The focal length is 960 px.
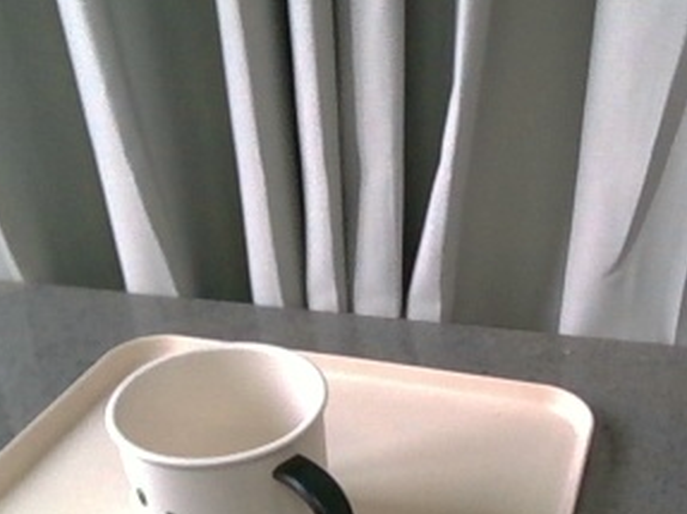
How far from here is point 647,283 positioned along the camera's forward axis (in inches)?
23.03

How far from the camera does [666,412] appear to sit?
53.9 centimetres

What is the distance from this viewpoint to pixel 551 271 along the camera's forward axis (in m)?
0.631

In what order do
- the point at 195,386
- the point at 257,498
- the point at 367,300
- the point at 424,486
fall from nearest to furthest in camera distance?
1. the point at 257,498
2. the point at 195,386
3. the point at 424,486
4. the point at 367,300

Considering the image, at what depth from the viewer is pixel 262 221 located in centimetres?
65.6

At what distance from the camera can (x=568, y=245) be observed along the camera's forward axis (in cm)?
60.4

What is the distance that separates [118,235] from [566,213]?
320 millimetres

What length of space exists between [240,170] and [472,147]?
0.508 feet

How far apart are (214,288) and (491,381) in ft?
0.844

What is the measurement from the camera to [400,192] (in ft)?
2.032

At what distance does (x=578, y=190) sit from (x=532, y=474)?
0.185 m

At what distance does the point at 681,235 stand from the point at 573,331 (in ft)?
0.342

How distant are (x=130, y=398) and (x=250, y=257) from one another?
0.871 feet

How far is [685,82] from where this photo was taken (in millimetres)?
505

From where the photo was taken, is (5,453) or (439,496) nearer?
(439,496)

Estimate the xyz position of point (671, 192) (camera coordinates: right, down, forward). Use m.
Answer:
(0.191, -0.038, 0.546)

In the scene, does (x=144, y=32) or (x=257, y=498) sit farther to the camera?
(x=144, y=32)

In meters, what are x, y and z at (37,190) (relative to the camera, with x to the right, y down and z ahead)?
(-0.222, -0.046, 0.742)

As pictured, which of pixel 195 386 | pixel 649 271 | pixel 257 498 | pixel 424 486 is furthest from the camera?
pixel 649 271

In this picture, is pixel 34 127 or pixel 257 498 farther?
pixel 34 127

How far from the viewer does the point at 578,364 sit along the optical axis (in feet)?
1.961

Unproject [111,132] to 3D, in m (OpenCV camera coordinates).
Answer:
(-0.149, -0.079, 0.660)

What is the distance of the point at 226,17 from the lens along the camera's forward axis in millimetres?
596
